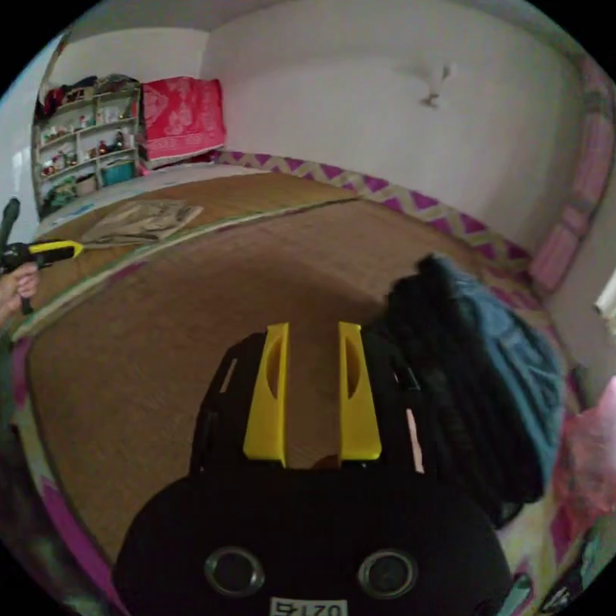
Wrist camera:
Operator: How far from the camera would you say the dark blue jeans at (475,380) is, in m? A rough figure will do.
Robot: 0.25 metres
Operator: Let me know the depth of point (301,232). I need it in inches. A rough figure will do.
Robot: 35 inches
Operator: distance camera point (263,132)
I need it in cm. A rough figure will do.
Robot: 217 centimetres
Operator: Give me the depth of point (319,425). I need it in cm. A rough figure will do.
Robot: 32 centimetres
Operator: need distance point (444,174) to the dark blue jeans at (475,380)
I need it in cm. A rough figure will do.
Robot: 203 centimetres
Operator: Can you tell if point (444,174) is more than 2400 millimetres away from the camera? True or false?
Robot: false
